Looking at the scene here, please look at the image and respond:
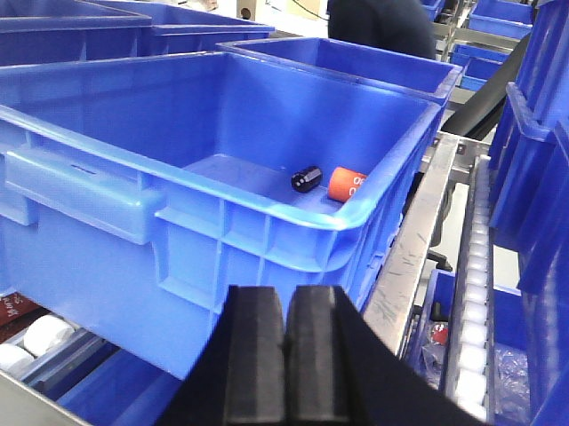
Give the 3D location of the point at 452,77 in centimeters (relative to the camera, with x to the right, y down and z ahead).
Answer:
(27.9, -20.2, 74.1)

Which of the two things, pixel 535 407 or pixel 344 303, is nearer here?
pixel 344 303

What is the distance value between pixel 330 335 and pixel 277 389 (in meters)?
0.02

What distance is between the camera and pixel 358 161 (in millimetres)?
623

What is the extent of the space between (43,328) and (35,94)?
0.19 m

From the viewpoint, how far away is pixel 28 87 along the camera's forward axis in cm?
37.0

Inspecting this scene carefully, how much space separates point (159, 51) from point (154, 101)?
0.23 meters

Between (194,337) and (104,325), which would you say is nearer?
(194,337)

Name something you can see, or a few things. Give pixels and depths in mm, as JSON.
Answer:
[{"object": "large blue bin", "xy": [267, 225], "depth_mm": 201}, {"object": "white roller track", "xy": [476, 284], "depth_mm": 521}, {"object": "cylindrical capacitor", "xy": [307, 178], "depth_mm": 613}, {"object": "orange cylinder", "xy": [346, 185], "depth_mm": 607}]

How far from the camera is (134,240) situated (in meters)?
0.24

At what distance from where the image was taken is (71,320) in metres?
0.33

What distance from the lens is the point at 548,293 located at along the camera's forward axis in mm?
397

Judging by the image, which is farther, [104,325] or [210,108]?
[210,108]

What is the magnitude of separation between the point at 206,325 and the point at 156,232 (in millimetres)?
61

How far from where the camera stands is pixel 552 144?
1.711 ft

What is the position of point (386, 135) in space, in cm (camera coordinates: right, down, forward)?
(13.7, -8.6, 59.5)

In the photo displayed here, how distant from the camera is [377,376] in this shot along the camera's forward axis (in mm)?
78

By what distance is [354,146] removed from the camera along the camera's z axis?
0.62 m
